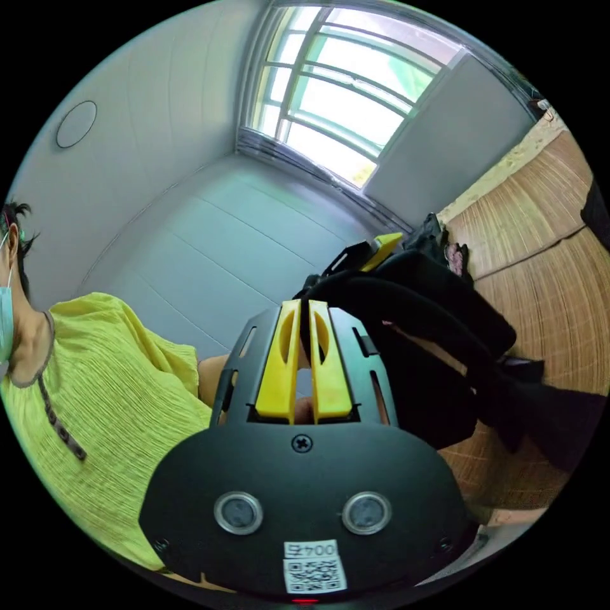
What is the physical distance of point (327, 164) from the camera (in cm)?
189.8

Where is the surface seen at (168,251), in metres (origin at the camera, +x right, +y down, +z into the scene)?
(-1.381, -0.590, 1.401)

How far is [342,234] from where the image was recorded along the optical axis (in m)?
2.044

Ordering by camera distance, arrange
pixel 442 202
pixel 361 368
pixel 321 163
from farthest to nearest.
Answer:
pixel 321 163 → pixel 442 202 → pixel 361 368

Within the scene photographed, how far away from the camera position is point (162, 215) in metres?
1.442

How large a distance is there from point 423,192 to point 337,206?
1.134 metres

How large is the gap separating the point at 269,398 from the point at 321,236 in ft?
6.857

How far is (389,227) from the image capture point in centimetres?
205.7

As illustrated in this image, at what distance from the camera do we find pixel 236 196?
5.849 ft

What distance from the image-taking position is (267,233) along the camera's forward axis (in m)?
1.767

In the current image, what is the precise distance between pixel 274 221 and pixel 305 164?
0.982 m

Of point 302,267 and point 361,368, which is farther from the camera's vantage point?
point 302,267

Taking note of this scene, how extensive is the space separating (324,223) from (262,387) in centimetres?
224.5

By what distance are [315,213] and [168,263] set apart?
1765 mm

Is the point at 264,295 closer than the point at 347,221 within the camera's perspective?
Yes

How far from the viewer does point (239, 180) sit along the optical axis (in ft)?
6.114

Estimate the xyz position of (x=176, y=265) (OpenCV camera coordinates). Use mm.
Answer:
(-1244, -426, 1404)

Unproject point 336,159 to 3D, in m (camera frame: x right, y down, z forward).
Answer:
(0.380, -1.940, 1.778)

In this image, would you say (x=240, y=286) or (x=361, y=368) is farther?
(x=240, y=286)

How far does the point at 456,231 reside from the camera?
797 mm

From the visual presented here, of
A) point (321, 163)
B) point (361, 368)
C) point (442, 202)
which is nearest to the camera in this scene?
point (361, 368)

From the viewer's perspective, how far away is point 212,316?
1.414 meters

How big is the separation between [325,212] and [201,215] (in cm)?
150.6
